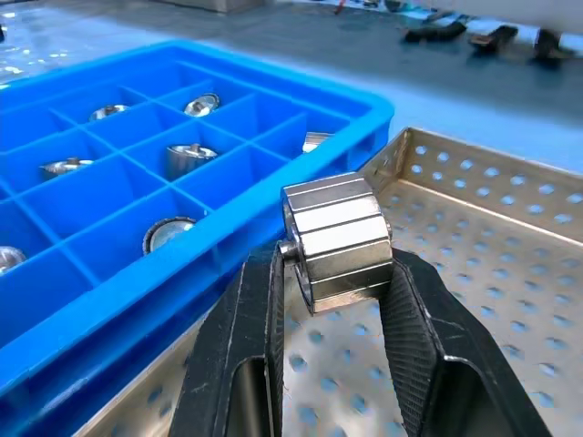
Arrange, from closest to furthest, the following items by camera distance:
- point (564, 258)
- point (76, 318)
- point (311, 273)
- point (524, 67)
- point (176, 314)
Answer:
point (311, 273)
point (76, 318)
point (176, 314)
point (564, 258)
point (524, 67)

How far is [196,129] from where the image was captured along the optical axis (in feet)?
0.79

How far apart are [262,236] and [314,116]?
12.0 centimetres

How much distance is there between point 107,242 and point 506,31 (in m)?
0.55

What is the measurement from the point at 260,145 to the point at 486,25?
486mm

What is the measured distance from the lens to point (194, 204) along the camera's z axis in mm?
175

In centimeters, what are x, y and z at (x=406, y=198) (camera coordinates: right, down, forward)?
(7.7, -1.5, 23.2)

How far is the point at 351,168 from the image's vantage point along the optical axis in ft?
0.63

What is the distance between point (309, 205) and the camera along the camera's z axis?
0.295 ft

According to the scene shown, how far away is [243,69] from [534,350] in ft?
0.84

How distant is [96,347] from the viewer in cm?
11.3

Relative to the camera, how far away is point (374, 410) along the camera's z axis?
136 mm

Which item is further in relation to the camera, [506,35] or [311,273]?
[506,35]

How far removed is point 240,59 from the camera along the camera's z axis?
28.6 centimetres

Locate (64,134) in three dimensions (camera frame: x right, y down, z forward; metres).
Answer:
(-0.144, -0.056, 0.226)

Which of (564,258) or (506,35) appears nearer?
(564,258)

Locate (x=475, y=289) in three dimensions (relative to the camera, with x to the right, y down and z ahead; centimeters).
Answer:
(9.3, 3.4, 17.7)

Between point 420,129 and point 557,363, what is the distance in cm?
14.7

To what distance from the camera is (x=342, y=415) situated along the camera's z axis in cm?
13.4

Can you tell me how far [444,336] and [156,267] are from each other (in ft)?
0.30

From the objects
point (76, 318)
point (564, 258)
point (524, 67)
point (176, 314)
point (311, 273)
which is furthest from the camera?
point (524, 67)

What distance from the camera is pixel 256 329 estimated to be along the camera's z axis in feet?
0.21

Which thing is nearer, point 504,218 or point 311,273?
point 311,273
